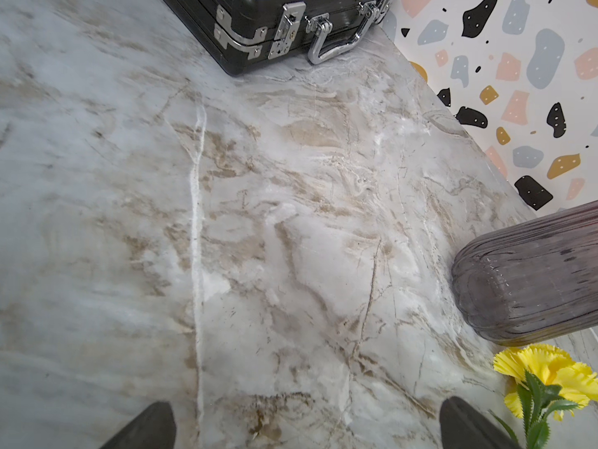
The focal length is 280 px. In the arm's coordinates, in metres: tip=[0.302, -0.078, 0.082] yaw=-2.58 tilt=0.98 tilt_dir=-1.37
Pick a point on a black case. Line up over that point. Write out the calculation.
Black case: at (249, 31)
Going straight down, the gripper lands at: (244, 403)
Gap right in the image ≈ -0.030 m
Gap up in the image ≈ 0.230 m
Image right, in the arm's axes = (cos(yaw), sin(yaw)) = (cos(-2.58), sin(-2.58)) = (-0.846, -0.533)
Image up, in the arm's axes = (-sin(yaw), cos(yaw)) = (0.533, -0.846)
Move = gap right * image right + gap up * image up = -0.030 * (-0.846, -0.533) + 0.230 * (0.533, -0.846) = (0.148, -0.179) m
Goal = tip + move = (0.302, -0.078) + (0.148, -0.179) = (0.450, -0.257) m
Length of the move = sqrt(0.148^2 + (-0.179)^2) = 0.232 m
Already lined up (within 0.02 m)? 0.232 >= 0.02, so no
